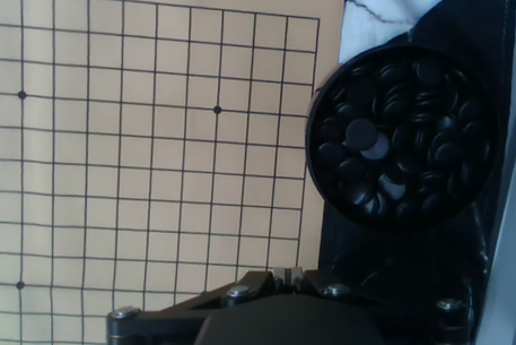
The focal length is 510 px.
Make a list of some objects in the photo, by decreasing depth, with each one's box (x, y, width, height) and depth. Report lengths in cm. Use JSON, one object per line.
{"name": "black go stone", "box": [342, 180, 34, 26], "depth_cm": 34.8}
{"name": "black go stone", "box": [395, 198, 25, 24], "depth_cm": 34.8}
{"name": "black go stone", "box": [421, 191, 24, 25], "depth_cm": 34.6}
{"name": "black go stone", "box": [338, 157, 29, 24], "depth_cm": 34.2}
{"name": "black go stone", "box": [432, 143, 32, 26], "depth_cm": 34.1}
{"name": "black go stone", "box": [391, 123, 22, 29], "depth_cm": 33.9}
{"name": "black round bowl", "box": [306, 44, 195, 189], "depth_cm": 33.9}
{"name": "black go stone", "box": [346, 119, 32, 31], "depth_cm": 33.7}
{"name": "black go stone", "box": [317, 141, 30, 25], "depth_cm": 33.6}
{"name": "black go stone", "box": [458, 100, 28, 23], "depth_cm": 33.6}
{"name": "black go stone", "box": [317, 118, 29, 25], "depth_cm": 33.5}
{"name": "black go stone", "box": [335, 102, 31, 20], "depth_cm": 33.4}
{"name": "black go stone", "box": [416, 58, 30, 28], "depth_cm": 33.4}
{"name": "black go stone", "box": [347, 76, 30, 31], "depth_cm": 33.3}
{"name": "black go stone", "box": [378, 64, 31, 24], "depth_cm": 33.0}

